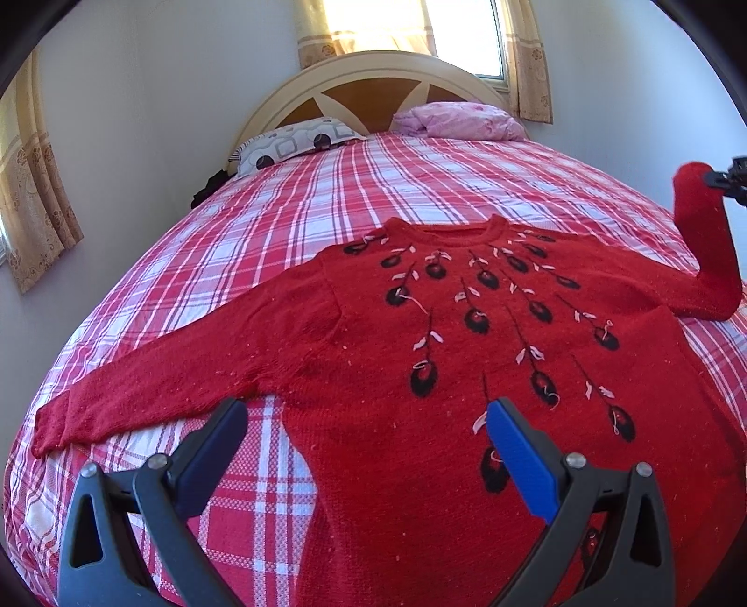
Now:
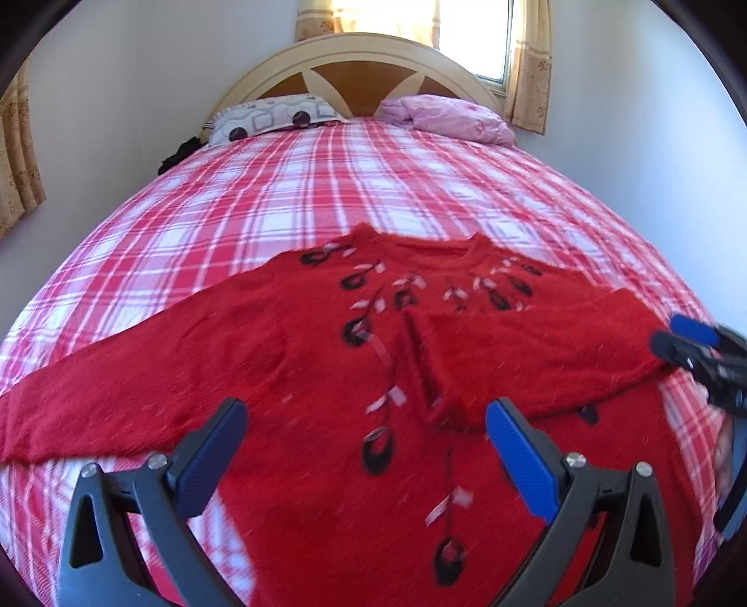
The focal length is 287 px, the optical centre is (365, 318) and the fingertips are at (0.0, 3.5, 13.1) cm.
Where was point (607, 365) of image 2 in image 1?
[624, 306]
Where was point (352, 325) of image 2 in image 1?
[392, 292]
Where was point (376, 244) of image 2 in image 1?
[406, 232]
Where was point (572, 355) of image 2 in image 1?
[588, 300]
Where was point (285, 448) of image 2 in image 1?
[343, 383]
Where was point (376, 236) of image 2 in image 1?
[405, 227]
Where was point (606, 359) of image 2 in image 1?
[623, 301]
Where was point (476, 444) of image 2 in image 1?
[507, 368]
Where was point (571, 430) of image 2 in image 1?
[593, 355]
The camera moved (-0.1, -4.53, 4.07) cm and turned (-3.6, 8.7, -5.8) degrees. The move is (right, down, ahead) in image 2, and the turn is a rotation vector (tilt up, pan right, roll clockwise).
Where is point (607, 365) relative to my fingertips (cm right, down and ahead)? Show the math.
Match in image 1: (624, 306)
Lens distortion: too large to triangulate
Depth by eye ≈ 18.0 cm
Right of the camera ≈ 21.1 cm
Down from the camera ≈ 4.1 cm
From the fingertips = (right, down, depth) − fingertips = (21.1, 4.1, 18.0) − (0.0, 3.5, 13.1) = (21.1, 0.6, 4.9) cm
Would the fingertips close on that exact spot? no
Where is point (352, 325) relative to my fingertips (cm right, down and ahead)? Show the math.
Match in image 1: (392, 292)
Lens distortion: small
Without the rotation = (392, 292) rotated by (3.6, -8.7, 5.8) degrees = (352, 274)
Disparity in y = 274 − 325 = -51 px
Pixels from centre = 274 − 318 = -44 px
Depth = (focal length × move down − pixels from centre × move ahead) / disparity = (287 × (-4.53) − (-44) × 4.07) / (-51) = (-1300.11 − (-179.08)) / (-51) = -1121.03 / (-51) = 22.0 cm
Right of the camera = (x − centre x) × depth / focal length = (352 − 365) × 22.0 / 287 = -1.0 cm
Down from the camera = (y − centre y) × depth / focal length = (325 − 318) × 22.0 / 287 = 0.5 cm
From the fingertips = (right, down, depth) − fingertips = (-1.0, 0.5, 22.0) − (0.0, 3.5, 13.1) = (-1.0, -3.0, 8.9) cm
Would the fingertips close on that exact spot? no
